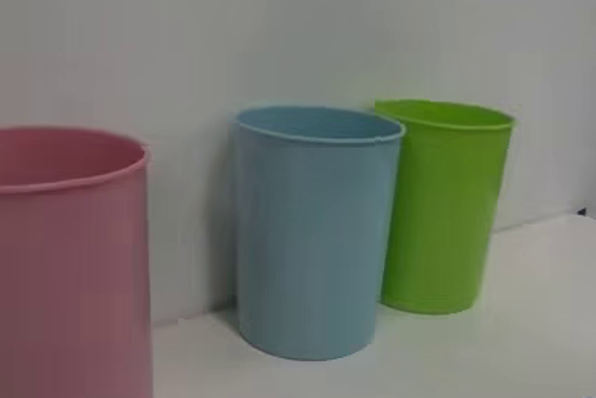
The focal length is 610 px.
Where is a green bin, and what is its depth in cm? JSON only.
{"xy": [441, 203], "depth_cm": 64.8}
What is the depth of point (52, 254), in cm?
36.0
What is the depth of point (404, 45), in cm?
70.3
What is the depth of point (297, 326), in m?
0.58
